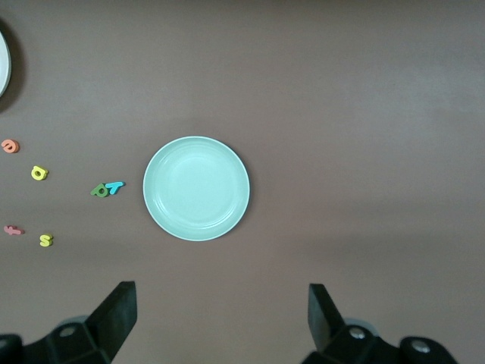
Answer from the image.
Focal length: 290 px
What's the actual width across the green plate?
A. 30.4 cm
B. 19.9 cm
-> B.
